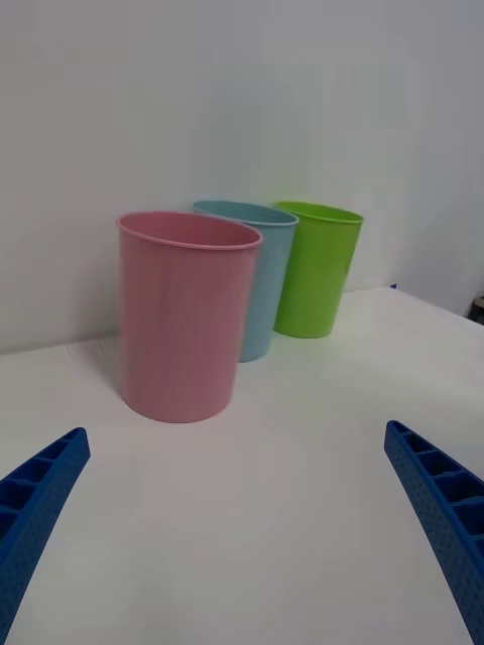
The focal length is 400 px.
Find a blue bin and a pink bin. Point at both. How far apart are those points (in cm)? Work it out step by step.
Blue bin: pixel (264, 277), depth ≈ 57.3 cm
Pink bin: pixel (187, 317), depth ≈ 41.7 cm
Gap across the image ≈ 10.9 cm
Depth gap = 57.3 - 41.7 = 15.6 cm
Straight-line distance = √(gap across the image² + depth gap²) = √(10.9² + 15.6²) = 19.0 cm
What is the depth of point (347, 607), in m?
0.30
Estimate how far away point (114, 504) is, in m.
0.36
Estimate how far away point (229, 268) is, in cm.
40.6
